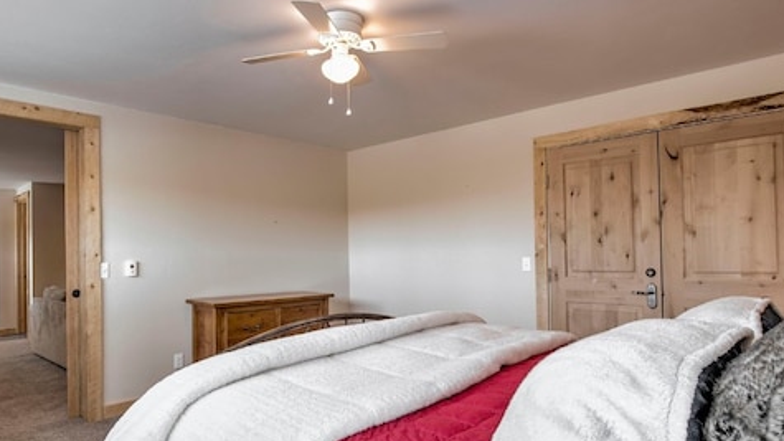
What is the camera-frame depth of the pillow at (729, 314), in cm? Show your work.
Edge pixels: (676, 316), (781, 316)
Physical span across the view: about 32.4 cm
Span in the image = 781 - 676 = 105 px
Focal length: about 500 px
Distance = focal length * physical span / span in the image = 500 * 32.4 / 105 = 154.3 cm
